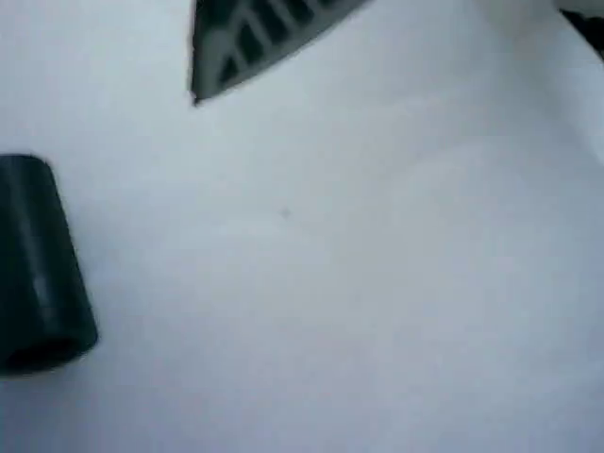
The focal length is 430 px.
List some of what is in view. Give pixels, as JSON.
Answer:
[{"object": "black sleeve", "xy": [38, 268]}]

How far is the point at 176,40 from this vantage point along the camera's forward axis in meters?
0.172
